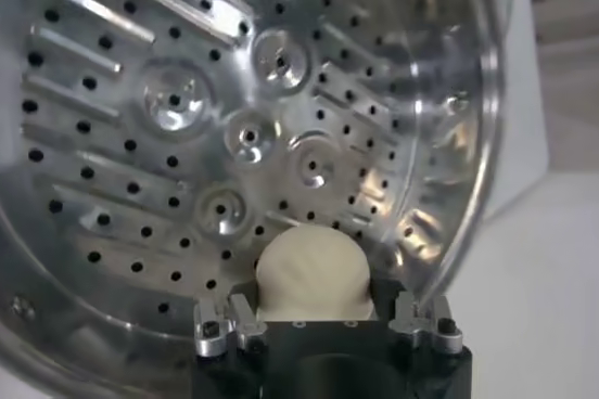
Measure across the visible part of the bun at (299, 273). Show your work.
Physical size ≈ 7.2 cm
Edges: (256, 273), (369, 273)
Apparent size = 369 - 256 = 113 px
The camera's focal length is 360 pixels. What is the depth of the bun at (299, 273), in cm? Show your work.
Distance from the camera = focal length · physical size / apparent size = 360 · 7.2 / 113 = 22.9 cm
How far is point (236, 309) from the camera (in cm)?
17.0
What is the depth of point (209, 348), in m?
0.140
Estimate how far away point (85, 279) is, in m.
0.202
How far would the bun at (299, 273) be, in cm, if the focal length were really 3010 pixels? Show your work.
Distance from the camera = focal length · physical size / apparent size = 3010 · 7.2 / 113 = 191.8 cm
